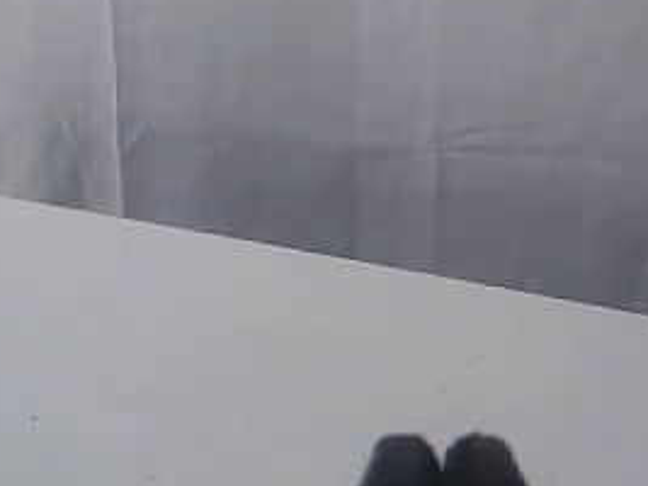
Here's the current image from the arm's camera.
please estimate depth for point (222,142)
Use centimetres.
88.3 centimetres
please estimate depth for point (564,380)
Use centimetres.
63.9 centimetres
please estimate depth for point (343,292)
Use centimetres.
73.0 centimetres
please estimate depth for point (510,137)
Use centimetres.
81.6 centimetres
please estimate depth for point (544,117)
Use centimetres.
80.4 centimetres
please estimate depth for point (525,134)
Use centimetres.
81.2 centimetres
